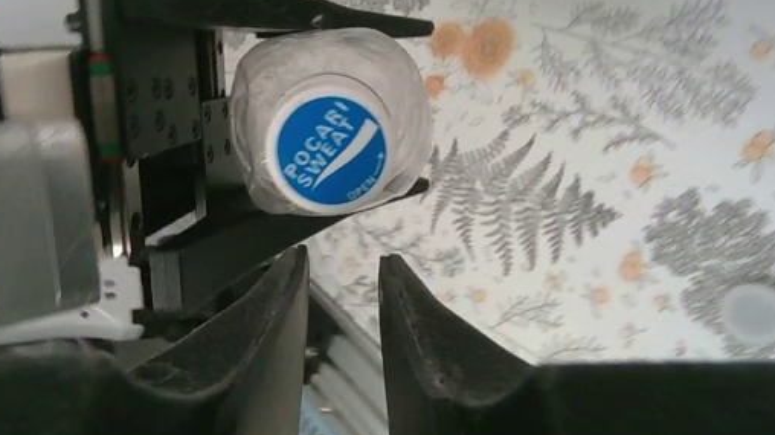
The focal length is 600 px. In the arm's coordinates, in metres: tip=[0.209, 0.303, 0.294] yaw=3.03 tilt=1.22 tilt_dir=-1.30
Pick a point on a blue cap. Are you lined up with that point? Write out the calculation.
Blue cap: pixel (333, 148)
Where the gripper would land if it went straight down: (694, 285)
Error right in the image ≈ 0.017 m, ignoring height (the point only appears left of the landing spot because of the viewpoint)
Error up in the image ≈ 0.023 m
Image right, in the arm's axes = (cos(yaw), sin(yaw)) = (cos(3.03), sin(3.03)) = (-0.994, 0.111)
Image up, in the arm's axes = (-sin(yaw), cos(yaw)) = (-0.111, -0.994)
Move = error right · image right + error up · image up = 0.017 · (-0.994, 0.111) + 0.023 · (-0.111, -0.994) = (-0.019, -0.021) m
Goal = tip + move = (0.209, 0.303) + (-0.019, -0.021) = (0.190, 0.282) m
Length of the move = √((-0.019)² + (-0.021)²) = 0.028 m
Lined up (within 0.02 m)? 0.028 ≥ 0.02, so no
